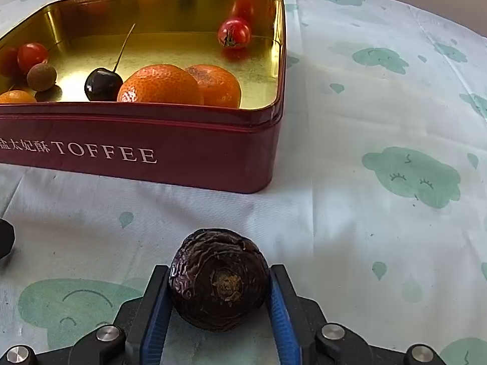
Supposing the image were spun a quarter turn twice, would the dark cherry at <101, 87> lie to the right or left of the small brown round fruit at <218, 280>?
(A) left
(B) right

(B)

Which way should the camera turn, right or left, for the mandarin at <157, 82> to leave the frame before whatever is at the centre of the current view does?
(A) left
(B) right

(B)

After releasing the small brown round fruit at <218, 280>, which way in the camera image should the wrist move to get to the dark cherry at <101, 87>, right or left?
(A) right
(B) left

(B)

